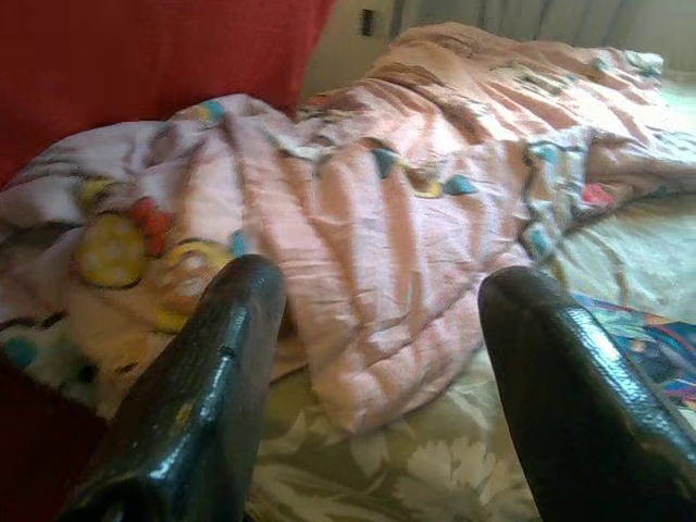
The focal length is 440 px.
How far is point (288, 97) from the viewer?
0.78 m

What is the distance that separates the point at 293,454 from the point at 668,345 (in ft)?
1.17

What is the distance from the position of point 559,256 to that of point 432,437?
0.28 metres

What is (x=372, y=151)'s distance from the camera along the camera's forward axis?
1.714ft

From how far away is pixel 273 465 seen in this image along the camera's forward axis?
1.261ft

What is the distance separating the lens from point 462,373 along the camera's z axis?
365mm

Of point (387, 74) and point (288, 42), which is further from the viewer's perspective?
point (387, 74)

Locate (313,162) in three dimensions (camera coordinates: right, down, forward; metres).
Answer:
(-0.039, -0.104, 0.452)

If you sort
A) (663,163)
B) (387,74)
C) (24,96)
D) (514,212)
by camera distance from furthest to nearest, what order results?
(387,74), (663,163), (514,212), (24,96)

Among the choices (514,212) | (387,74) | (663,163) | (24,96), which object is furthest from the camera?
(387,74)

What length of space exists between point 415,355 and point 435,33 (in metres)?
1.08

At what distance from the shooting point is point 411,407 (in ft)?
1.11

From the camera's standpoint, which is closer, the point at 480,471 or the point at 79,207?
the point at 480,471

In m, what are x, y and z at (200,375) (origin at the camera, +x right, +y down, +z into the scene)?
(-0.021, 0.016, 0.060)

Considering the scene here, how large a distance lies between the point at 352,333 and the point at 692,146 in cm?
82.5

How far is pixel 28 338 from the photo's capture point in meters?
0.34

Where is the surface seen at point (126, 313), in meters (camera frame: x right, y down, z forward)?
(-0.171, 0.039, 0.331)

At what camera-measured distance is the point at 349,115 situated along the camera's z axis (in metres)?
0.72

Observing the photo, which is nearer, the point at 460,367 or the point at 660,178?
the point at 460,367

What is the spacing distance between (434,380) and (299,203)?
19.5 centimetres

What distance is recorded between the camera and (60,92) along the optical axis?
0.38 metres

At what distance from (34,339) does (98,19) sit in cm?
27.2

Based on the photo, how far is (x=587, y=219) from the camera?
0.57 metres
